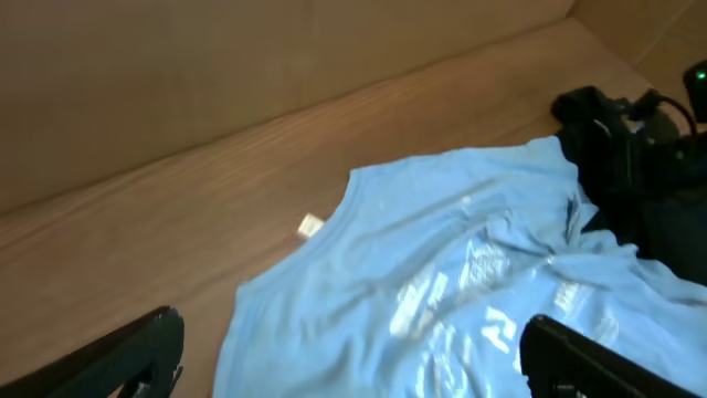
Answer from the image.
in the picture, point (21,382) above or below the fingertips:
below
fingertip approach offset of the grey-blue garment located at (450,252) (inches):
11.9
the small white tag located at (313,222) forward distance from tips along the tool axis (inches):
12.2
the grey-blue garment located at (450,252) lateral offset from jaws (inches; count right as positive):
4.6
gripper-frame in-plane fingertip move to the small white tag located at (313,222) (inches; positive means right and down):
-2.0, 5.7
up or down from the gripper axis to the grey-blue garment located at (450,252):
down
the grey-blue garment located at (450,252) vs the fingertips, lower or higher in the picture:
higher
